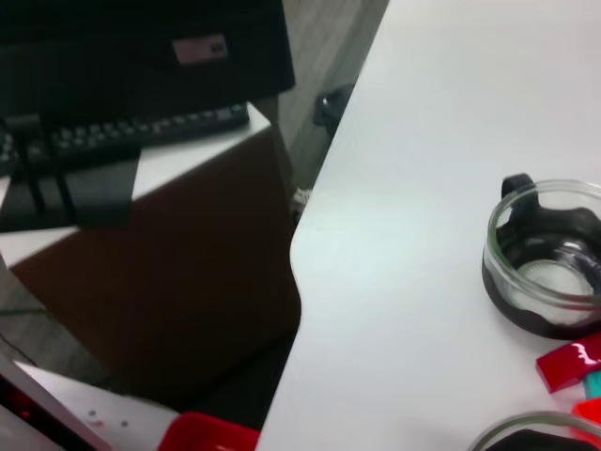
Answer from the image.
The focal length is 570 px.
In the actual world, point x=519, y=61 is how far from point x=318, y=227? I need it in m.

In the real scene, point x=519, y=61 and point x=318, y=227 are separated by 0.20m, point to point.

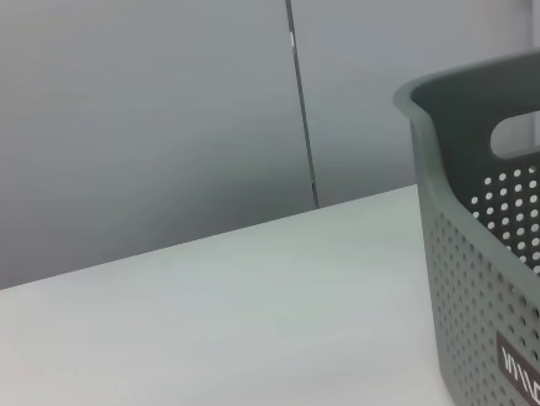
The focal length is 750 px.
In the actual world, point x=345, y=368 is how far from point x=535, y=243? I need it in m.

In the real scene, point x=345, y=368 and point x=535, y=243 are separated by 0.15m, point to point.

